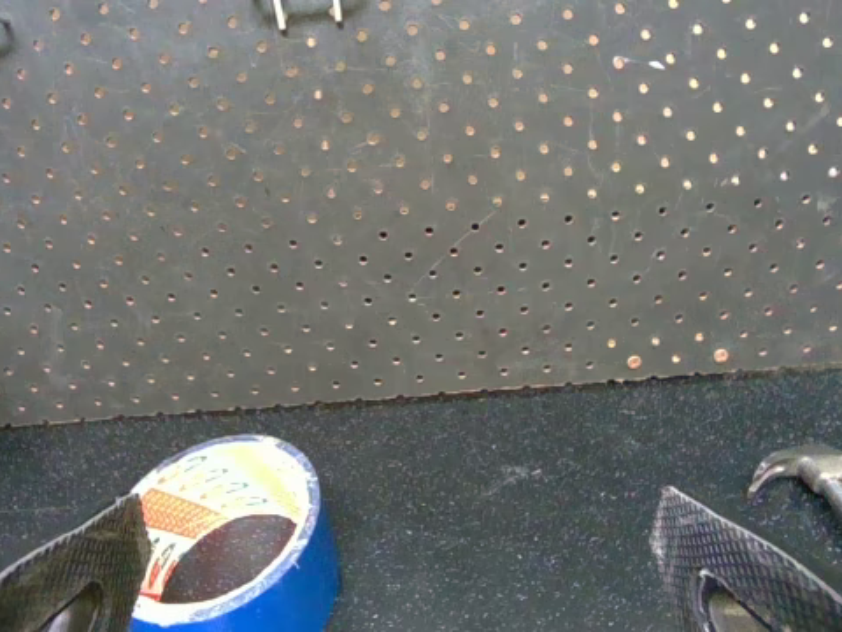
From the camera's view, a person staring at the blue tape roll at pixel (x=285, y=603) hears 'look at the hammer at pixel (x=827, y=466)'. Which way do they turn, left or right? right
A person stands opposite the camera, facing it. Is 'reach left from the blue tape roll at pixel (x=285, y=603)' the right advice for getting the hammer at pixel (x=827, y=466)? yes
